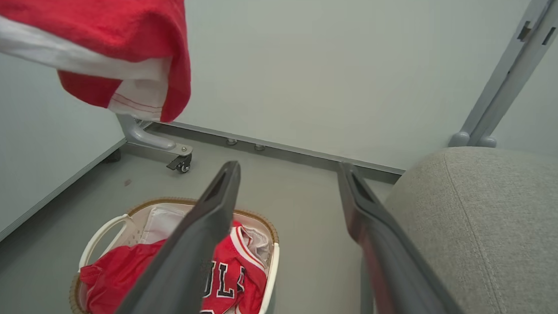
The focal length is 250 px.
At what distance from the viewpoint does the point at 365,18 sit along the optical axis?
51.5 cm

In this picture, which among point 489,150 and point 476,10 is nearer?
point 489,150

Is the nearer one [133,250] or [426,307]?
[426,307]

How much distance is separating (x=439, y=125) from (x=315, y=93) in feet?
1.07

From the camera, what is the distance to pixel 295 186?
0.74 m

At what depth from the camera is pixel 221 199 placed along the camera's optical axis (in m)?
0.09

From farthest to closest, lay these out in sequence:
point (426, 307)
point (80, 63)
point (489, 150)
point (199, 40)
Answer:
point (199, 40) > point (489, 150) > point (80, 63) > point (426, 307)

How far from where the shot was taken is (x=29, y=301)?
0.46 metres

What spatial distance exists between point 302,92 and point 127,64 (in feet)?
1.80

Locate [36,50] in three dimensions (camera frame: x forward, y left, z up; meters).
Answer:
(0.109, 0.115, 0.051)

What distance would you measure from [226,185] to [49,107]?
644mm

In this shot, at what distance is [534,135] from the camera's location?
22.21 inches

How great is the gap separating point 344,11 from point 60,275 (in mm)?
824

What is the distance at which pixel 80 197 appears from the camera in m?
0.66

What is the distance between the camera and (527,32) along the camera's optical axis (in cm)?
45.7

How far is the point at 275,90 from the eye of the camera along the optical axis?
26.34 inches

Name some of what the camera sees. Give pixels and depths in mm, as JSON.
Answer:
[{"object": "jersey", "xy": [232, 279], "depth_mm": 362}, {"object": "hanging garment", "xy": [84, 9], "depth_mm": 120}, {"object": "caster", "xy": [180, 162], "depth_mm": 722}, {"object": "basket", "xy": [102, 231], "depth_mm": 405}]

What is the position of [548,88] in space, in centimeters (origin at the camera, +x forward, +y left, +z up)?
(50.0, -59.0, 14.9)
